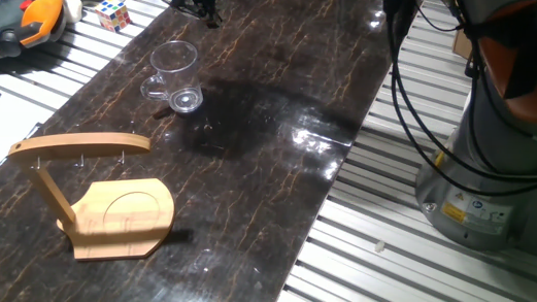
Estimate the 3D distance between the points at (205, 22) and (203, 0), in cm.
4.9
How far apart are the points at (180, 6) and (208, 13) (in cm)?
7.6
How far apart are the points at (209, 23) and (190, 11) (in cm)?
6.0
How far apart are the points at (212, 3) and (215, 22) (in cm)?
3.2
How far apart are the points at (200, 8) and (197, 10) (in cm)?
1.0
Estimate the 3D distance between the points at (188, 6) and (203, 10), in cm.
4.2
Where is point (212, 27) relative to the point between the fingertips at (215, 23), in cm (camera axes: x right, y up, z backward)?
-0.4, -1.0, 1.5
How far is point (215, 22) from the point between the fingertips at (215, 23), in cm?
1.9
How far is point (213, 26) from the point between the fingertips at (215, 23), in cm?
1.9
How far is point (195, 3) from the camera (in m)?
0.800
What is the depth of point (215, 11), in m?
0.826
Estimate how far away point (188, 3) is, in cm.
75.1
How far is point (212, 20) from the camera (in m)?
0.821
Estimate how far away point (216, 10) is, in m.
0.826
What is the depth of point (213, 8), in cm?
82.2
